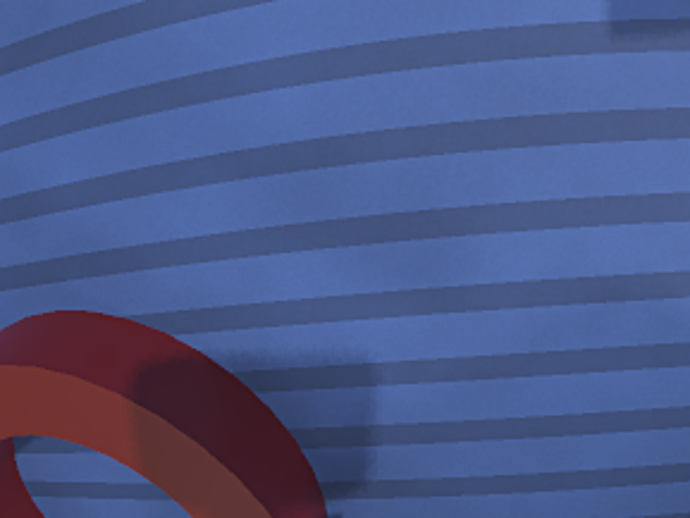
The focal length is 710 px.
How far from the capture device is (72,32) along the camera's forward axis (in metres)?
0.13

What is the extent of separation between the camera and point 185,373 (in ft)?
0.48

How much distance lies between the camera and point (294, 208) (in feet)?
0.45

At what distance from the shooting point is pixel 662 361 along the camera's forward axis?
0.13 metres

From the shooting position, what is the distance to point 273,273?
0.469ft
